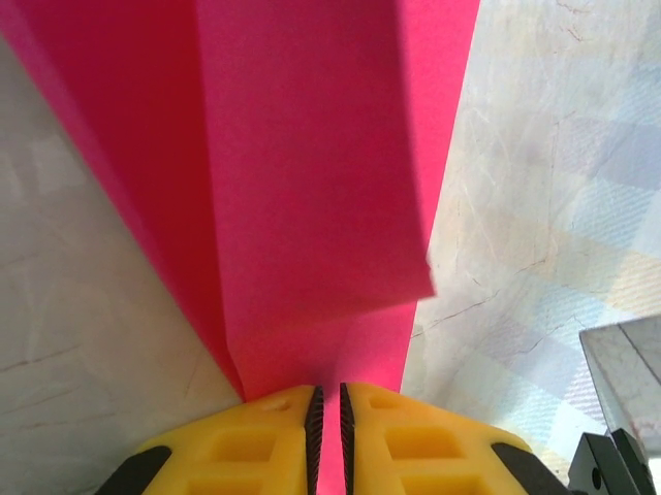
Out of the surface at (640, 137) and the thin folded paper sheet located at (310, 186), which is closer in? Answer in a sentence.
From the camera's viewpoint, the closer of the surface at (640, 137) and the thin folded paper sheet located at (310, 186) is the thin folded paper sheet located at (310, 186).

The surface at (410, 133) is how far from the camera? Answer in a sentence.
The estimated depth of the surface at (410, 133) from the camera is 8.0 cm.

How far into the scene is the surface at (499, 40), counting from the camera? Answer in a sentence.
Relative to the camera, the surface at (499, 40) sits at a depth of 9.3 cm.

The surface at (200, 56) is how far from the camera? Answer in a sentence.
The image puts the surface at (200, 56) at a depth of 5.1 cm.

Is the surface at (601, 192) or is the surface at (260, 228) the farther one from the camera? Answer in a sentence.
Of the surface at (601, 192) and the surface at (260, 228), the more distant from the viewpoint is the surface at (601, 192).

